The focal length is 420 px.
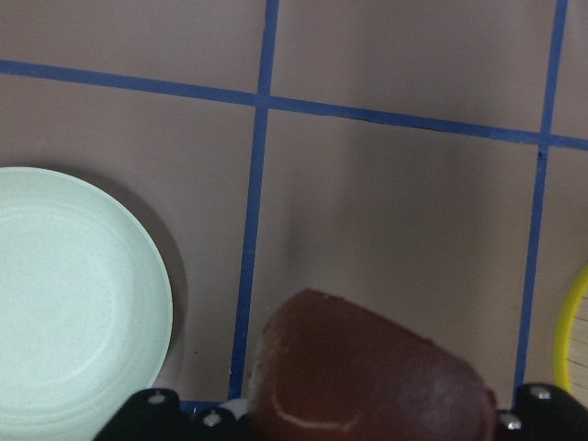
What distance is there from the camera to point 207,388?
12.99 inches

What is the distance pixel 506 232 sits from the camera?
14.38 inches

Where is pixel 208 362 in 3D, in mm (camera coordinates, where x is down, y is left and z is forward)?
(111, 70, 330)

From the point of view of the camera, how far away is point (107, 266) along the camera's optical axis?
1.032 ft

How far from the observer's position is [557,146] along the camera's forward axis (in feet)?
1.217

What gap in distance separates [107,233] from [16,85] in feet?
0.412

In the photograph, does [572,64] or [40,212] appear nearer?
[40,212]

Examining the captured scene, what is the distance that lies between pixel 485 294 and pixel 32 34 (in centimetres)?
41.0

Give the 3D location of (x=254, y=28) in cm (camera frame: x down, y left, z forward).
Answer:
(-14.9, 3.4, 33.1)

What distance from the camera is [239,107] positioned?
0.330 meters

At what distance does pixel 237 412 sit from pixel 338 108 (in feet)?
0.886

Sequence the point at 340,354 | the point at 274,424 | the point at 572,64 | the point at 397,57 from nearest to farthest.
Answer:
the point at 274,424 < the point at 340,354 < the point at 397,57 < the point at 572,64

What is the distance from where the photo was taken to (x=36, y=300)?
1.011 feet

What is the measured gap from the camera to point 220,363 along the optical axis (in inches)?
13.03

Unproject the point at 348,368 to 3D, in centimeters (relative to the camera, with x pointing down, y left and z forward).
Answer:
(4.4, -1.5, 12.6)

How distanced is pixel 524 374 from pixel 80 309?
1.207ft

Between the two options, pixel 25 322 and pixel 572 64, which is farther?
pixel 572 64

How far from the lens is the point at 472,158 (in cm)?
35.9

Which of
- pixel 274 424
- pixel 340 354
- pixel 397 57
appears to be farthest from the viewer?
pixel 397 57

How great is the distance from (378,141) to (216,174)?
0.438 ft

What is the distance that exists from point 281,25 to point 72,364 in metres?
0.302

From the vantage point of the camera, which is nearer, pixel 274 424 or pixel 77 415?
pixel 274 424

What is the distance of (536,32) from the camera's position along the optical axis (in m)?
0.366
